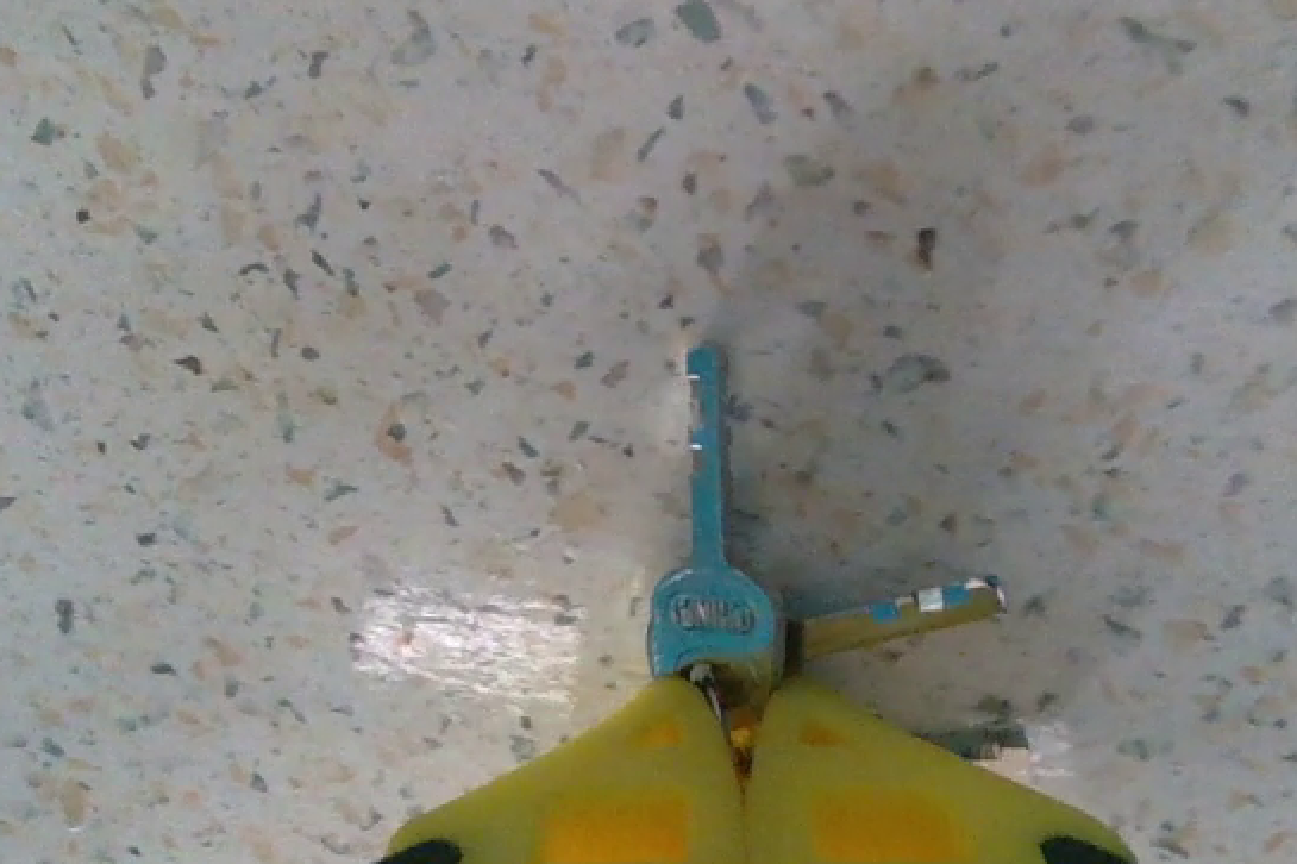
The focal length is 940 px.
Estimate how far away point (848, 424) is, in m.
0.09
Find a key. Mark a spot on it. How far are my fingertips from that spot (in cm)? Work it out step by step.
Where the fingertips would meet: pixel (747, 741), depth ≈ 9.3 cm
Key: pixel (950, 605), depth ≈ 9.3 cm
Forward = object depth - fingertip depth = 9.3 - 9.3 = 0.0 cm
Right of the fingertips ≈ 2.0 cm
Down from the fingertips ≈ -1.4 cm
Straight-line distance = √(forward² + right² + down²) = √(0.0² + 2.0² + (-1.4)²) = 2.4 cm
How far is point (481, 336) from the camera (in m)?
0.09
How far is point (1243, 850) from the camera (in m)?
0.10
